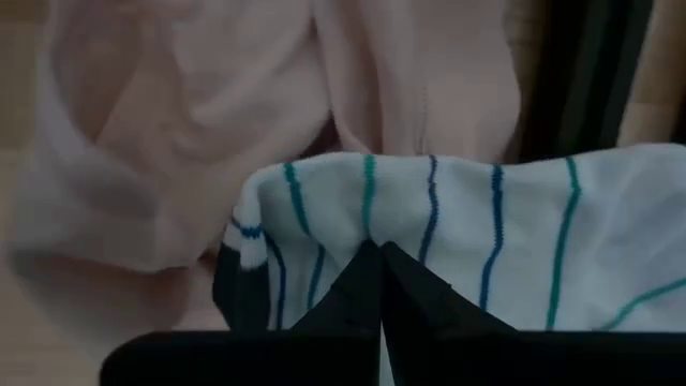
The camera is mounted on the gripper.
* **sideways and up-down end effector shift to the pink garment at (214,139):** Left: 5.3 cm, up: 3.3 cm
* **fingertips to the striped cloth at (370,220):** 1.2 cm
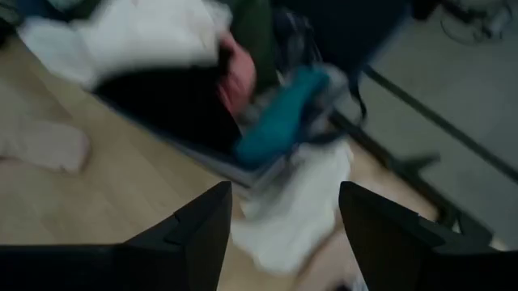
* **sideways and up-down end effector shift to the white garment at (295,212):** Right: 3.7 cm, down: 15.8 cm
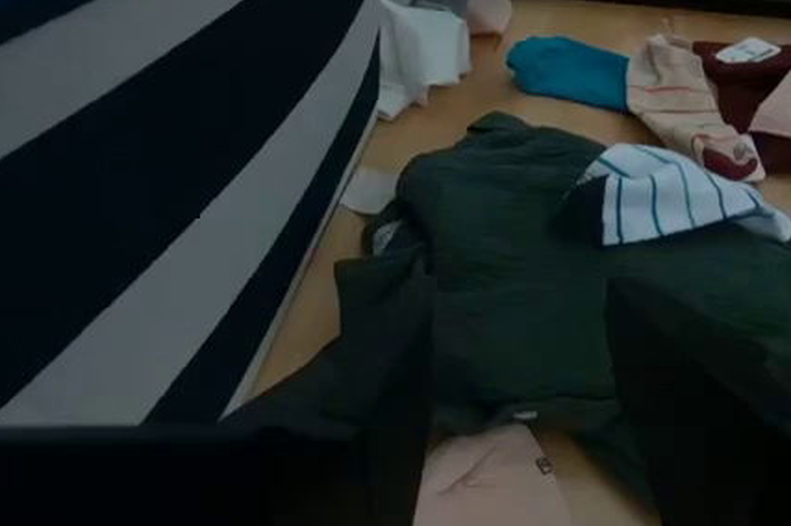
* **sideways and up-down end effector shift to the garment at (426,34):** Left: 4.8 cm, up: 1.8 cm
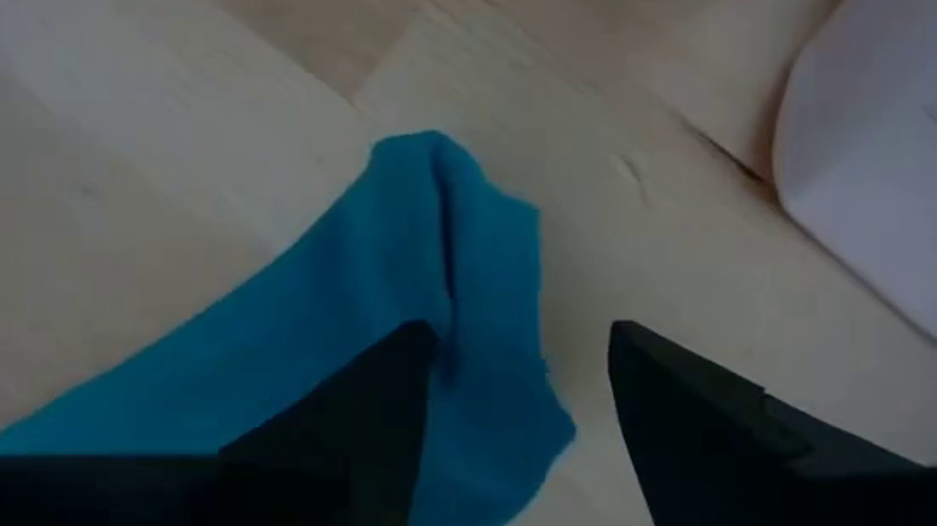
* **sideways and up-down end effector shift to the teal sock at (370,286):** Left: 3.2 cm, up: 0.5 cm
